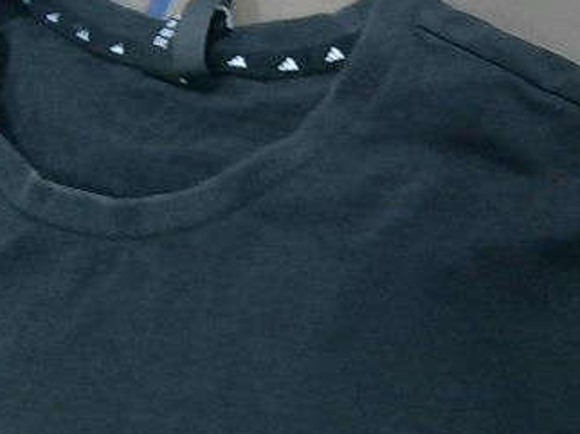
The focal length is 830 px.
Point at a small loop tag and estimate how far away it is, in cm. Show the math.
Location: (206, 15)
Edges: (182, 13), (227, 30)
Apparent size = √((227 − 182)² + (30 − 13)²) = 48 px
True size ≈ 1.9 cm
Distance = focal length × true size / apparent size = 830 × 1.9 / 48 = 32.9 cm
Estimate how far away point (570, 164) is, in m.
0.276
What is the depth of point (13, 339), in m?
0.310
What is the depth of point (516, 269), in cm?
26.9
